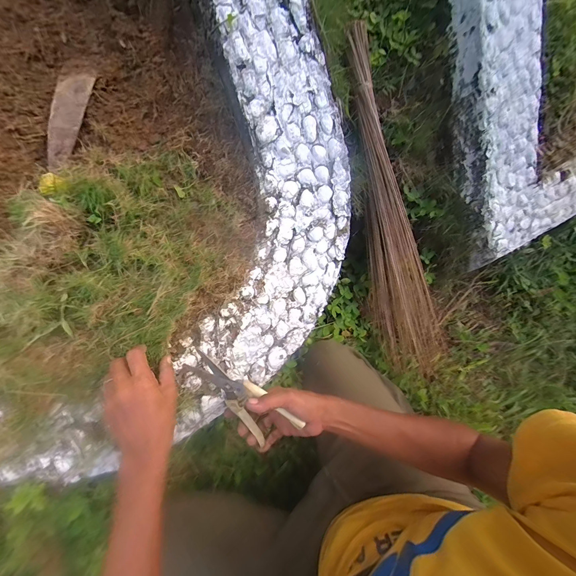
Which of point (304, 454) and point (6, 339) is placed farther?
point (304, 454)

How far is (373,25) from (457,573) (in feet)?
2.584

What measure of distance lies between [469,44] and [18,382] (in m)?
0.908

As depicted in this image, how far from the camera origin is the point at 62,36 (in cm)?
46.5

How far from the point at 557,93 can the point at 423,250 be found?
460 mm

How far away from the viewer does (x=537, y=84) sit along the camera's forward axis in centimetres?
58.8

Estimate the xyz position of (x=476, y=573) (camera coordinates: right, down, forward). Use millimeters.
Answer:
(132, 199, 199)

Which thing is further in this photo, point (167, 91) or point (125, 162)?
point (167, 91)

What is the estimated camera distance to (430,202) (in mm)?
683

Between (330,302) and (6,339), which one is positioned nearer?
(6,339)

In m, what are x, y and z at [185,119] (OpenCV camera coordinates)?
(-0.173, -0.284, 0.479)

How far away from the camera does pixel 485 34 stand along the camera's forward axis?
524 mm

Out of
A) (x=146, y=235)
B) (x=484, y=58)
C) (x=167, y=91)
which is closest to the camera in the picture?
(x=146, y=235)

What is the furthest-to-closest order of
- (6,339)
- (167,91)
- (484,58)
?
(484,58)
(167,91)
(6,339)

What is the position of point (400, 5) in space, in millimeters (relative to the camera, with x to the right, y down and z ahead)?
(211, -528, 533)

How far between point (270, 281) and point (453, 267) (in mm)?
518

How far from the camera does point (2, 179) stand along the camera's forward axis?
1.349 feet

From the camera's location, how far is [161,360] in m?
0.403

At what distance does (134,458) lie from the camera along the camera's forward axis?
32.9 centimetres

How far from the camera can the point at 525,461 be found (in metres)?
0.249

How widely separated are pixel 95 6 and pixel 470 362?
3.690ft

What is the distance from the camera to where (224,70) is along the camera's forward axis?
0.442m

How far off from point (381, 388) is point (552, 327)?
70.1 cm
